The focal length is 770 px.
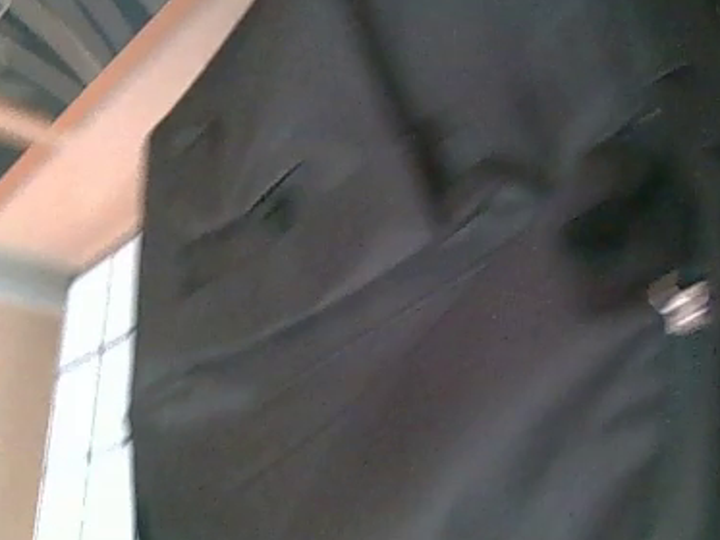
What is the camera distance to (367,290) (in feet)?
0.96

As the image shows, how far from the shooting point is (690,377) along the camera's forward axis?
0.20 meters

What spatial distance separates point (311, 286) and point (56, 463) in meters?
0.54

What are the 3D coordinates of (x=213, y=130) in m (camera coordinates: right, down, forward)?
(-0.073, -0.070, 0.398)

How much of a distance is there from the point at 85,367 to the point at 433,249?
0.57 metres

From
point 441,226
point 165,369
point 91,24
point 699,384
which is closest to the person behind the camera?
point 699,384

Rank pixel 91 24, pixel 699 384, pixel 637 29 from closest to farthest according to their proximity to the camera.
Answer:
pixel 699 384, pixel 637 29, pixel 91 24

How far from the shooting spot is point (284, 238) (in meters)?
0.33

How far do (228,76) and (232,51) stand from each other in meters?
0.01

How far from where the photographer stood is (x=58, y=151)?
67.3 cm

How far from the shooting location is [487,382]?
242 mm

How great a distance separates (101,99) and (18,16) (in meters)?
0.09

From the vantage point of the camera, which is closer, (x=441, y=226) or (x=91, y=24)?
(x=441, y=226)

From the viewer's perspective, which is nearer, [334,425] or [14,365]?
[334,425]

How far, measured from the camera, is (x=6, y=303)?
86.5 centimetres

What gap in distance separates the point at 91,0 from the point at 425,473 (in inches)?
16.07

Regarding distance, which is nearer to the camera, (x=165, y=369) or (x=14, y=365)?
(x=165, y=369)

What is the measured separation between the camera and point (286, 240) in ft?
1.09

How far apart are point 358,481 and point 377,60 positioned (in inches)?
6.44

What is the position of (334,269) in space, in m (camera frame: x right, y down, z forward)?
(-0.009, 0.000, 0.308)

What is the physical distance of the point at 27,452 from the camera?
0.82 m

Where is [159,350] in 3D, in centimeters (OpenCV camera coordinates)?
(-9.7, 4.0, 38.0)

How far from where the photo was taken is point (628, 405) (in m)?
0.20
